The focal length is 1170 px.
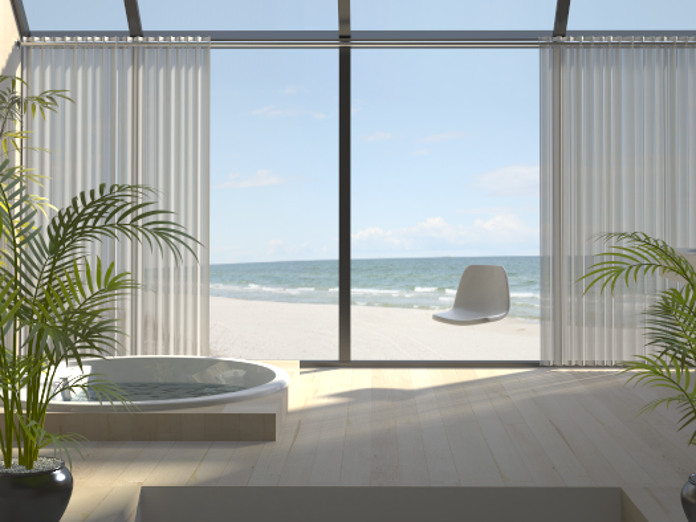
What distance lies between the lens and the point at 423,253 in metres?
17.8

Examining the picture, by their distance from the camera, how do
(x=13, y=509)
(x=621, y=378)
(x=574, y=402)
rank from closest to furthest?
(x=13, y=509)
(x=574, y=402)
(x=621, y=378)

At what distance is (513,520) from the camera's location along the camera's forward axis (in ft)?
15.0

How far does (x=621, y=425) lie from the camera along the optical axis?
5.71 m

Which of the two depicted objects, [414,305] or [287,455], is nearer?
[287,455]

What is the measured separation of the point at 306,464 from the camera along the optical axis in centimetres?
495

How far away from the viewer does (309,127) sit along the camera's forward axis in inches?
695

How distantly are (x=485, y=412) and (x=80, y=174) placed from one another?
3.07m

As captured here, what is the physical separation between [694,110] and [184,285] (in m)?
3.40

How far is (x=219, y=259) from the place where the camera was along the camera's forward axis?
17568mm

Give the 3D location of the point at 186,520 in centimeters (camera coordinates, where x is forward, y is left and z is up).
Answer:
(460, 62, -98)

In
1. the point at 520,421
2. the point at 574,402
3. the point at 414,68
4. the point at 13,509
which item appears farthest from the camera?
the point at 414,68

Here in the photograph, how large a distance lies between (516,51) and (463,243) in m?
3.01

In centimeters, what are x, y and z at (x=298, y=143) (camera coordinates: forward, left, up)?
(1766, 74, 178)

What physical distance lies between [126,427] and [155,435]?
0.45 feet

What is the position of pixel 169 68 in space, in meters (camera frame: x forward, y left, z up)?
(7.35, 1.13, 1.22)

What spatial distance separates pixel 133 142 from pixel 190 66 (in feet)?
1.98

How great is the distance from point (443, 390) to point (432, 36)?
227 centimetres

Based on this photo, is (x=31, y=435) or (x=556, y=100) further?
(x=556, y=100)

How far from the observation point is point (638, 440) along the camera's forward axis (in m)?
5.38

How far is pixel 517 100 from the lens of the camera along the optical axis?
17477 millimetres

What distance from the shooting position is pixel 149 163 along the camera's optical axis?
7.41 m

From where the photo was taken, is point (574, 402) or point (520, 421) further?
point (574, 402)
